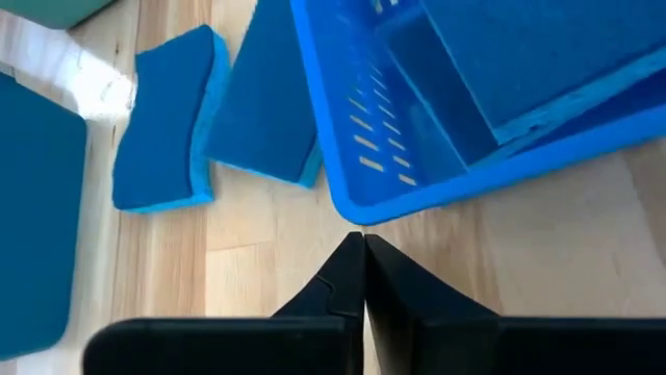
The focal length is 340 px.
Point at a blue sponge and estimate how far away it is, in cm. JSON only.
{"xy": [160, 171], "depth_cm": 19.3}
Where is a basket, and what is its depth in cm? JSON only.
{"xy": [414, 155], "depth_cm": 13.1}
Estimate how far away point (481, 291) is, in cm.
11.6
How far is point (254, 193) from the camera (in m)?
0.17
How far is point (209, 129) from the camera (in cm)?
18.2
